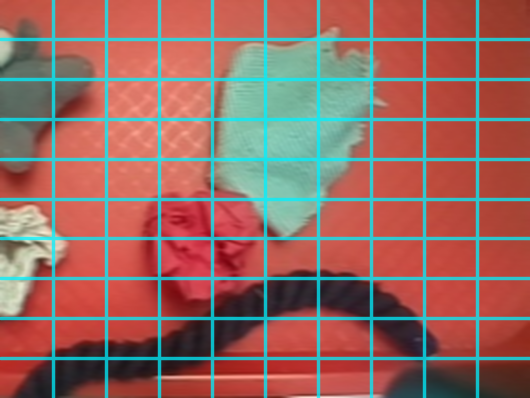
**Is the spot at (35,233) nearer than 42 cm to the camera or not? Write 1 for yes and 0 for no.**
1

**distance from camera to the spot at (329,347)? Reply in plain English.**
Roughly 27.7 cm.

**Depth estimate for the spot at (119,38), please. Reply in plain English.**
Roughly 27.6 cm from the viewpoint.

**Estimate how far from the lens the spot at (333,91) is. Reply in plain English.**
Roughly 26.8 cm.

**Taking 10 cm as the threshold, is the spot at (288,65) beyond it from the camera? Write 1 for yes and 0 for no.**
1

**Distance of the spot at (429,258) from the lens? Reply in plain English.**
29.1 cm.

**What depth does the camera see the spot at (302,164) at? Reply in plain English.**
Roughly 26.9 cm from the viewpoint.

